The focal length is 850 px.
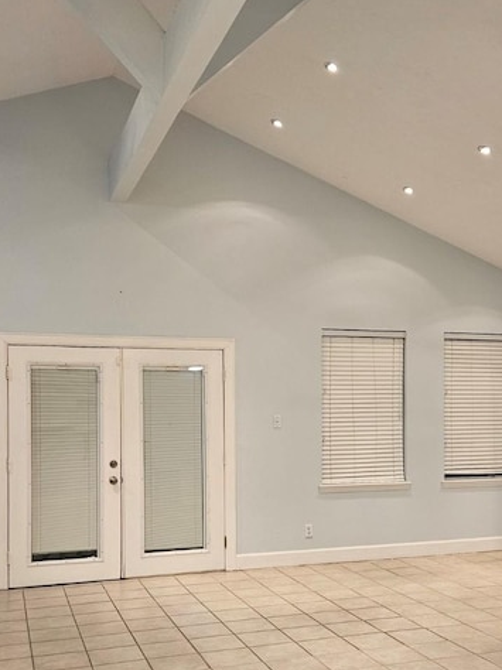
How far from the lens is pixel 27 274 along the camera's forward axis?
6.99m

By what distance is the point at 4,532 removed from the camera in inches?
265

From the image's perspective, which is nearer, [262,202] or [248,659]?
[248,659]

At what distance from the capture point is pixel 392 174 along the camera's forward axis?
704 centimetres

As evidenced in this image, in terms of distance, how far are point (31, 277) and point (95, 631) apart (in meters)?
2.90

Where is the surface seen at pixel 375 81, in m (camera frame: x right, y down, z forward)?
(0.82, -1.65, 5.67)

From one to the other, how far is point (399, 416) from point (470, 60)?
3.75 metres

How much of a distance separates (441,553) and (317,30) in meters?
4.87

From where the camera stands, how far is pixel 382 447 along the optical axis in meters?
7.81

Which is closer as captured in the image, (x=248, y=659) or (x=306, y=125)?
(x=248, y=659)

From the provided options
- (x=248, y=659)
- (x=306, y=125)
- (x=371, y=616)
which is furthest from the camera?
(x=306, y=125)

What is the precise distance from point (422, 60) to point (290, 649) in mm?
3615

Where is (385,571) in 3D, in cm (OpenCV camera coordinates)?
(116, 205, 717)

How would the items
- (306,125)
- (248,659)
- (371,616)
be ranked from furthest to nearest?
(306,125)
(371,616)
(248,659)

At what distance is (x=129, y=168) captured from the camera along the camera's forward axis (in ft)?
20.7

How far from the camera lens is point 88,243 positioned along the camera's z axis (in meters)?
7.15

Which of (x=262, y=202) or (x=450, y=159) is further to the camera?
(x=262, y=202)

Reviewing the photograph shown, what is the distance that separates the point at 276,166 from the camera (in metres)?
7.69

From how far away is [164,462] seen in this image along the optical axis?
23.7 feet

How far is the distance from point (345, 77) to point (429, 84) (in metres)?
0.62

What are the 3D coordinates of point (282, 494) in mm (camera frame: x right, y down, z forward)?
(275, 1407, 7450)

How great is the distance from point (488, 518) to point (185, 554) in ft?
9.83

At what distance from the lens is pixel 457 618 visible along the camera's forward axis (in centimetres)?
555
